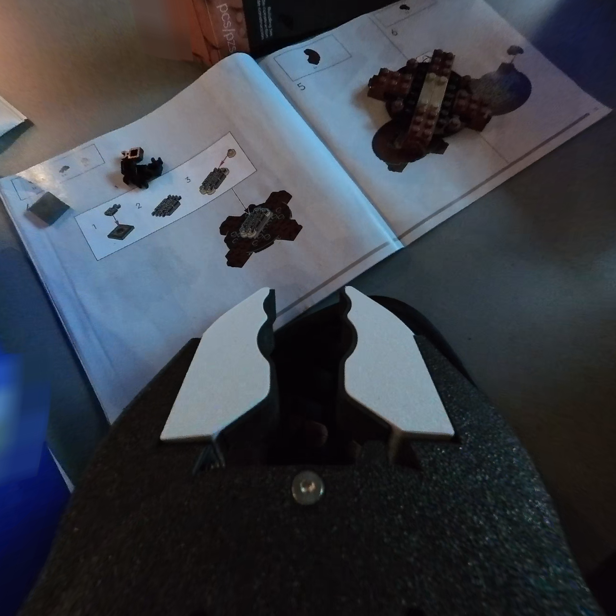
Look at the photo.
Need depth of the spot at pixel (115, 123) from the camera. Answer in centimeters. A rough figure will do. Tell me briefly.
18 cm or so.
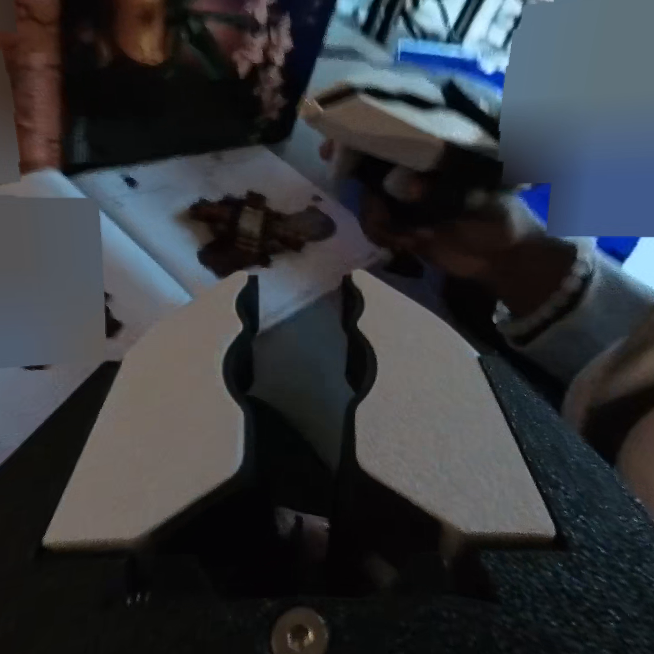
Need depth of the spot at pixel (379, 141) from the camera. Answer in centimeters. A rough figure will do. Tell me briefly.
19 cm or so.
